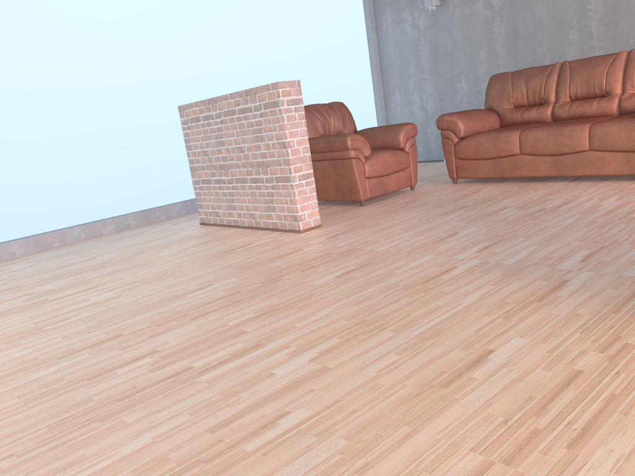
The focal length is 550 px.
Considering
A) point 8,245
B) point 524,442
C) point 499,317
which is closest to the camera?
point 524,442

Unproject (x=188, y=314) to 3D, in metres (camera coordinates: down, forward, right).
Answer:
(0.35, 2.49, -0.58)

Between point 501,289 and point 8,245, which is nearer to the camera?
point 501,289

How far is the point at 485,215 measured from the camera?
3.61 meters

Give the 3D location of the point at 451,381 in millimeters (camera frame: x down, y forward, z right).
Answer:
(405, 1552, 379)

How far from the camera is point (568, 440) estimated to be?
1.22 meters

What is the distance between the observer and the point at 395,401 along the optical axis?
4.89 ft

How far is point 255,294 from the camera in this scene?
264 centimetres

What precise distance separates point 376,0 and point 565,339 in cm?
669

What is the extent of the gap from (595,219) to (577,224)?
14 cm

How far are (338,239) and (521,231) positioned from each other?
1119 mm

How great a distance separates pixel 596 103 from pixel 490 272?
9.78 feet

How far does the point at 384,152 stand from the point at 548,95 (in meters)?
1.62

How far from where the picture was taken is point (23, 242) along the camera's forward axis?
4.76 m

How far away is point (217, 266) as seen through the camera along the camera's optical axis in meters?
3.30

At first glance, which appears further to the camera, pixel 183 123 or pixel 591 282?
pixel 183 123

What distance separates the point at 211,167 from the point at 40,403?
3.02 meters

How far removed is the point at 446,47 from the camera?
681 centimetres

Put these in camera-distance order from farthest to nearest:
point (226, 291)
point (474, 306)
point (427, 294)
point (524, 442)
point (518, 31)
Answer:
point (518, 31), point (226, 291), point (427, 294), point (474, 306), point (524, 442)

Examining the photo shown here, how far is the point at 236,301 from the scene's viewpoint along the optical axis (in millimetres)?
2572

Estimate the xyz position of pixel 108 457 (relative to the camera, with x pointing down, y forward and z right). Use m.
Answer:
(0.57, 1.43, -0.54)

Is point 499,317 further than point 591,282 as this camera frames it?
No

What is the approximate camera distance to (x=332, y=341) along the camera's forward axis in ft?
6.41
